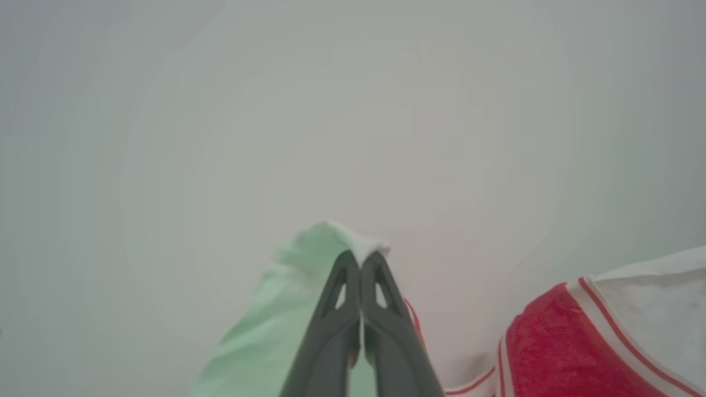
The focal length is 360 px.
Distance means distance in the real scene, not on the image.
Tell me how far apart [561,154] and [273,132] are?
10.50 inches

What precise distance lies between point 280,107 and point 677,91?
14.83 inches

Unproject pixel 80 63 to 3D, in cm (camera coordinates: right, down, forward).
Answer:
(-20.7, -10.3, 27.4)

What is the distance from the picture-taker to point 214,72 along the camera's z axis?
28.7 cm

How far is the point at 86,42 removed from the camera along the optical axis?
27.5 centimetres

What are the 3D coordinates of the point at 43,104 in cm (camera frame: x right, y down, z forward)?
(-23.3, -7.1, 27.0)

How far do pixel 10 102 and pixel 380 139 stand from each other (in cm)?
28.6

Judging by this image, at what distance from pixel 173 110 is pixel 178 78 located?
0.084 ft

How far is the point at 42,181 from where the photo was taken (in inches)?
10.52

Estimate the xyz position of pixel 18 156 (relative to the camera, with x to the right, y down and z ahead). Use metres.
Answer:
(-0.249, -0.031, 0.266)

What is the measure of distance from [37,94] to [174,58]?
0.10 m

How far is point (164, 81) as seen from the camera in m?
0.28

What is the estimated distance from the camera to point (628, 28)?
33.5 centimetres

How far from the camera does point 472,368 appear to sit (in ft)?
0.91

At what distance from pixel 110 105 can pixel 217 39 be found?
0.10m

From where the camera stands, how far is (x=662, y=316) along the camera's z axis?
0.24 metres

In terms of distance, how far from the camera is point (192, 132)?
284mm

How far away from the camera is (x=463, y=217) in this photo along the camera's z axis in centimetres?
32.3
